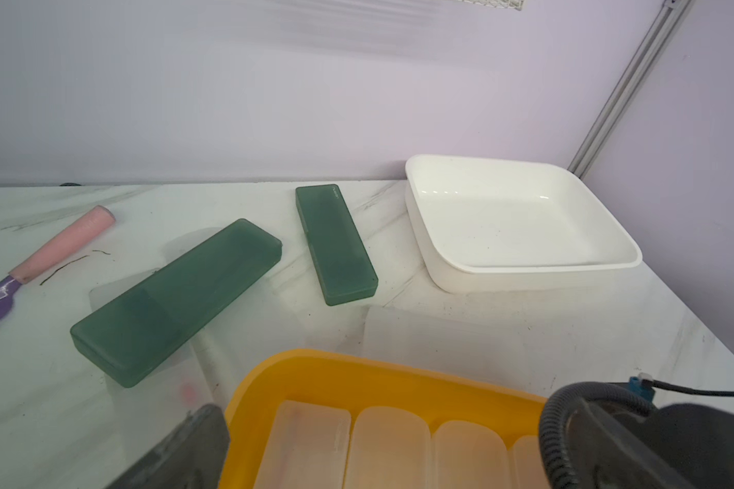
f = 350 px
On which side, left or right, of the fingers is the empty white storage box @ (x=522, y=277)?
Right, judging by the image.
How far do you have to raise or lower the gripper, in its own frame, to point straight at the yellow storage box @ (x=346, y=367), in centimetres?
The up/down move of the end effector in its own frame that lines it up with the yellow storage box @ (x=346, y=367) is 16.0 cm down.
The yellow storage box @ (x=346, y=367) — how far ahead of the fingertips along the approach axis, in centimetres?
Something like 16.5 cm.
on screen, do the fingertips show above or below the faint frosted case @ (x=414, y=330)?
In the camera image, the fingertips are below the faint frosted case @ (x=414, y=330).
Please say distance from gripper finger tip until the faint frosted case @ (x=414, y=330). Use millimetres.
Distance is 319 mm.
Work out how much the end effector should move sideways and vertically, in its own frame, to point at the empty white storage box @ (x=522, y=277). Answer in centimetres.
The sideways and vertical offset from the gripper's axis to the empty white storage box @ (x=522, y=277) is 15.6 cm right and 17.7 cm down.
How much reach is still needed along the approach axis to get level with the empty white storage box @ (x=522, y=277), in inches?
The empty white storage box @ (x=522, y=277) is 12.7 in ahead.
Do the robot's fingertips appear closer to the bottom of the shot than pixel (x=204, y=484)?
No.
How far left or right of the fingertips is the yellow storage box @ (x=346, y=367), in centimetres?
5.3 cm left, roughly.
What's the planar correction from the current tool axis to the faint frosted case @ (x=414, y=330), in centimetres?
To line the gripper up with the faint frosted case @ (x=414, y=330) in its own frame, it should move 1.1 cm right and 19.8 cm down.
